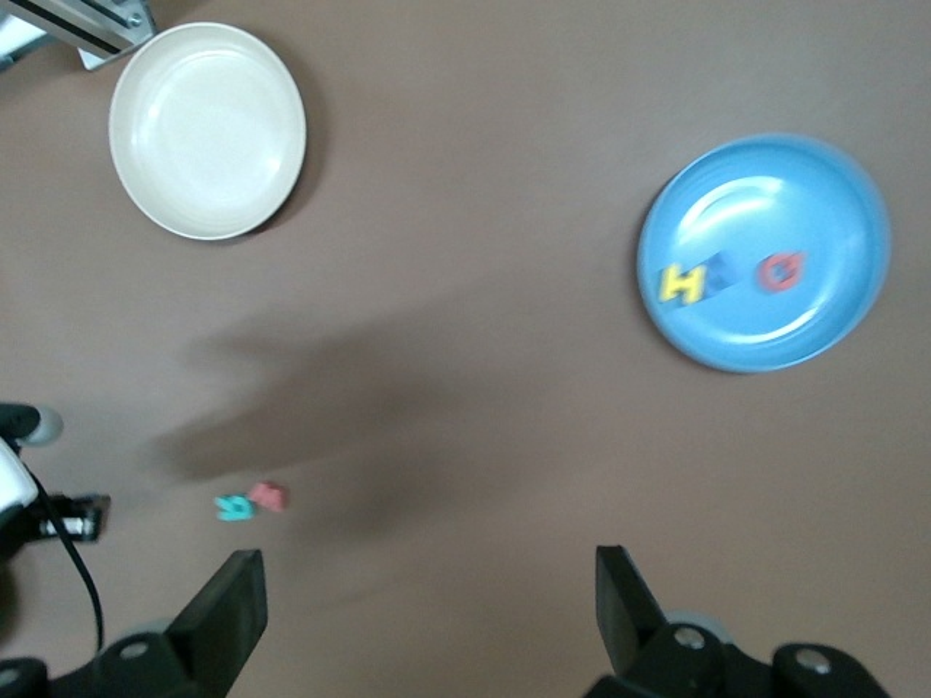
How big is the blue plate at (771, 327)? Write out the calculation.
Real span ≈ 20.4 cm
Opposite edges: (637, 253), (889, 253)
Apparent span = 889 - 637 = 252 px
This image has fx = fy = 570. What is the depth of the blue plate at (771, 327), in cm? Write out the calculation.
Depth = focal length · real span / apparent span = 570 · 20.4 / 252 = 46.1 cm
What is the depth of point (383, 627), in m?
0.599
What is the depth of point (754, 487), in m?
0.526
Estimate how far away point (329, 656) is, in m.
0.613
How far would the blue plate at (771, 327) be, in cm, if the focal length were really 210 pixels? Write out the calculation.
Depth = focal length · real span / apparent span = 210 · 20.4 / 252 = 17.0 cm
